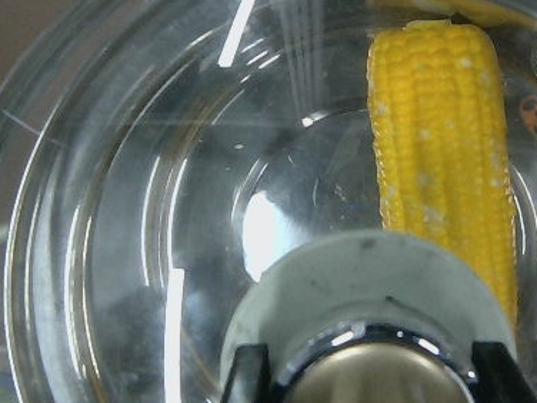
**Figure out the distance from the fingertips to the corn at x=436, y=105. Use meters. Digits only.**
0.104

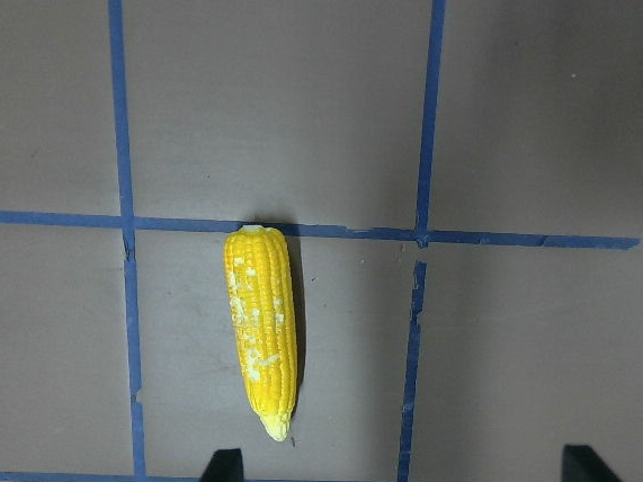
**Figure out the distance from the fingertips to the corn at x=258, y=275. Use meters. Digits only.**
0.250

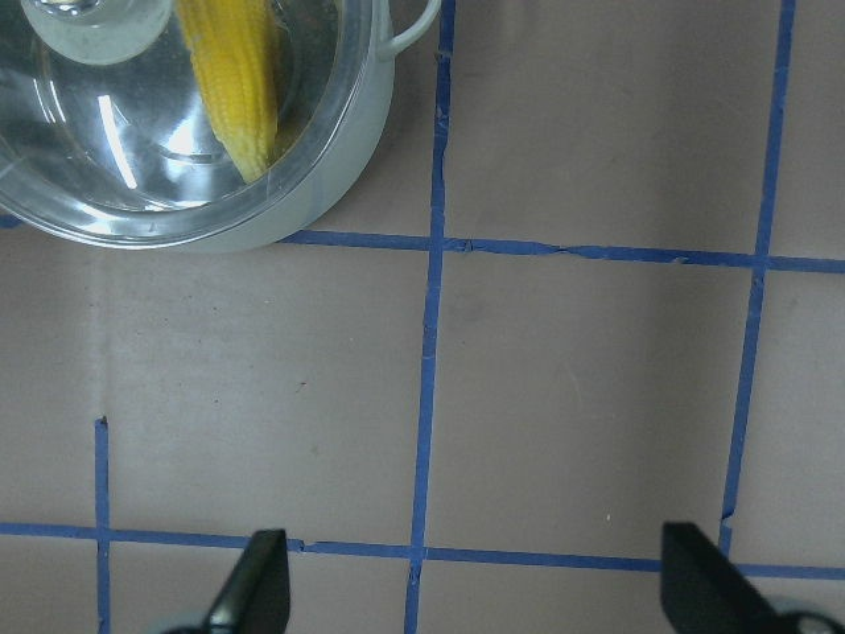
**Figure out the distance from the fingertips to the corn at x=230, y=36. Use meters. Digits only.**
0.308

